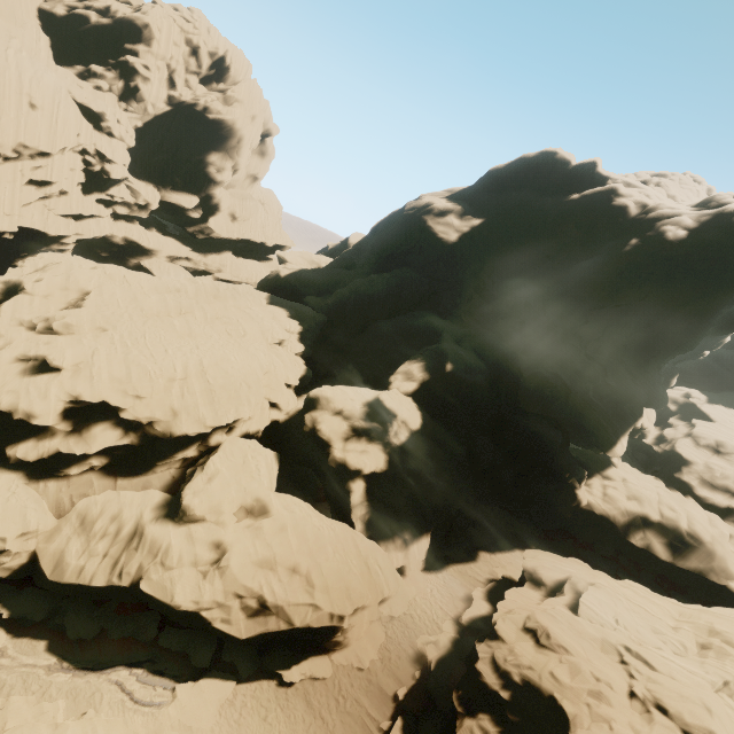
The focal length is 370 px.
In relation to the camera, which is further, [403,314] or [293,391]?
[403,314]

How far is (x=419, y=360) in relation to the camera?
34.7 m

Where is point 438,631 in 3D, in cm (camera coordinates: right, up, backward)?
(456, -1681, -2334)

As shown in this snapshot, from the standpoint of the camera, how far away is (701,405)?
1783 inches

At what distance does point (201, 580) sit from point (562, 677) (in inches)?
744

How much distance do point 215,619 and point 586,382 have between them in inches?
1403

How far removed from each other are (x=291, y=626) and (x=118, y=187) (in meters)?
75.4

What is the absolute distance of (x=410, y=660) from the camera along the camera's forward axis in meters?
21.4

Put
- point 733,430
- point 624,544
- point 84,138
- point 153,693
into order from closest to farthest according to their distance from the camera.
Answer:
point 153,693, point 624,544, point 733,430, point 84,138

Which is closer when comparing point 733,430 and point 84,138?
point 733,430

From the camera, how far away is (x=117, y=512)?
22.5 metres

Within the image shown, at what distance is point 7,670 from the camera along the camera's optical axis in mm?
18203

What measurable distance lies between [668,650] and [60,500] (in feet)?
116

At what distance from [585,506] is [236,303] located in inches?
1583

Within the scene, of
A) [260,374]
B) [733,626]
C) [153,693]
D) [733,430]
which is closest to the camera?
[153,693]

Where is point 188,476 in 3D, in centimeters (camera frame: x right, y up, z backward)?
(-1181, -725, -2430)

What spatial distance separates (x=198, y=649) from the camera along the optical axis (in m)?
20.0

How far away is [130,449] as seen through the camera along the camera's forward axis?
986 inches

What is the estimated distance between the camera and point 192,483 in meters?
23.4

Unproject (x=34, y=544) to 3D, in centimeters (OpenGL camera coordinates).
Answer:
(-1925, -1027, -2128)

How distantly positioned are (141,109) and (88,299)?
4867 cm

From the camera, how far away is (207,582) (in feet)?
65.9

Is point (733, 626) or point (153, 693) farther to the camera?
point (733, 626)
